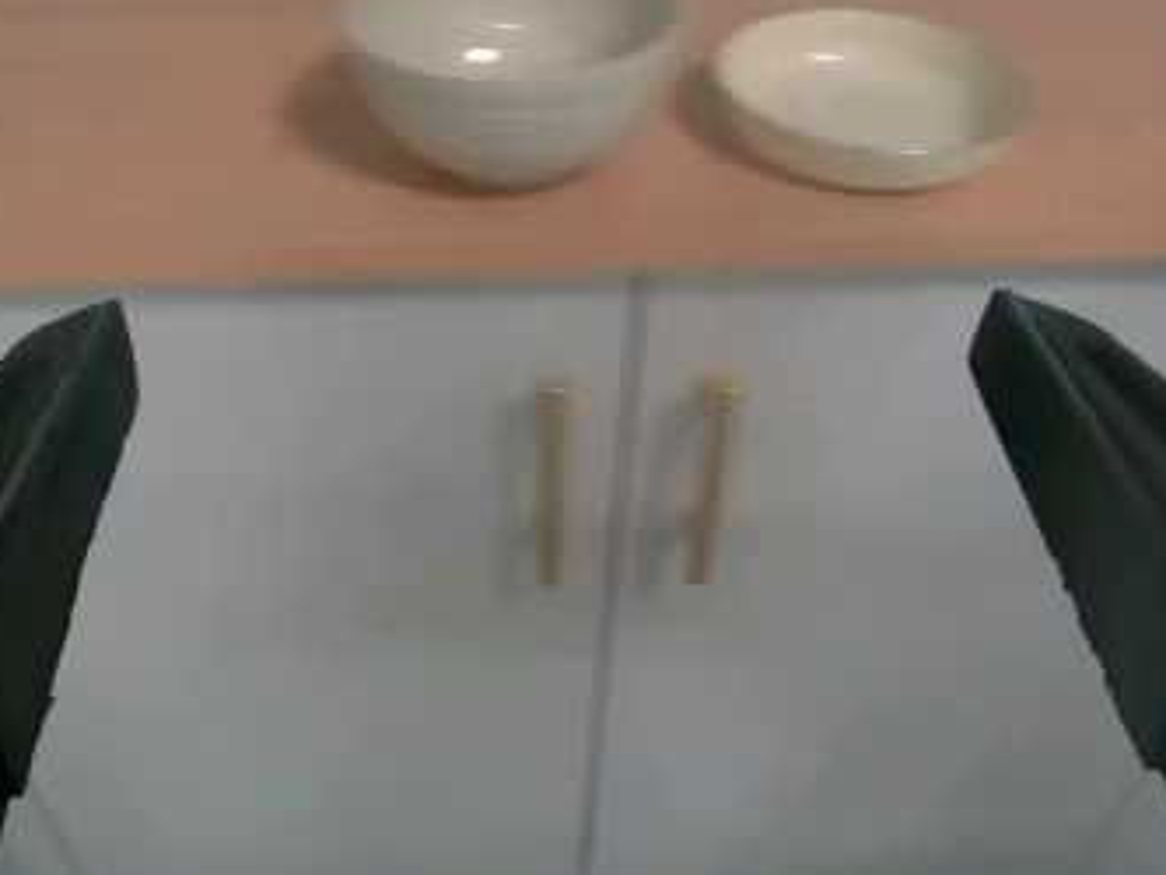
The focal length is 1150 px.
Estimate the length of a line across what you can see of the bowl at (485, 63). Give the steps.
Physical size ≈ 12.1 cm
Edge pixels: (355, 63), (674, 63)
Size in pixels = 674 - 355 = 319 px
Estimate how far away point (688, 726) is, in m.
0.77
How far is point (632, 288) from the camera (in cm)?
49.4
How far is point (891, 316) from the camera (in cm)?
51.3
